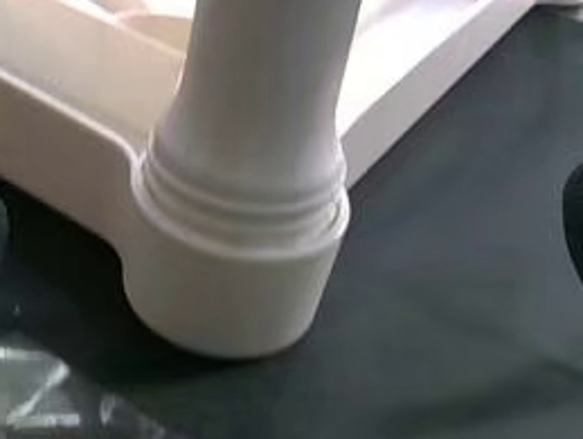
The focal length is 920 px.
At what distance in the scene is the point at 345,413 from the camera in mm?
245

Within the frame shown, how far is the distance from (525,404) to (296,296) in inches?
2.78

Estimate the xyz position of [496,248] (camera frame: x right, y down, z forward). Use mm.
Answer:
(69, 9, 318)

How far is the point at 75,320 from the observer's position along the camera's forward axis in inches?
9.80

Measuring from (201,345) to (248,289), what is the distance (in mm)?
22

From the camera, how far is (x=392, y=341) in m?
0.271

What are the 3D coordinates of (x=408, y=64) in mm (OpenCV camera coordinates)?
(42, -55, 326)

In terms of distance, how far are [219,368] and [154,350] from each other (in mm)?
18

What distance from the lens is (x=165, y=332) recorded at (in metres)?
0.246

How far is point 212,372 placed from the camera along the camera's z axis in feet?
0.807

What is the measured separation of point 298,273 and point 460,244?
0.310 ft

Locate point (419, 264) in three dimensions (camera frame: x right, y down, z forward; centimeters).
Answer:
(4.1, 1.4, 30.3)

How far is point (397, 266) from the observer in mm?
300

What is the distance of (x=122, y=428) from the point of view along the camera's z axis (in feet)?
0.736

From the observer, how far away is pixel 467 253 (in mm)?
314

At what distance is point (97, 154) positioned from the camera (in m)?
0.254
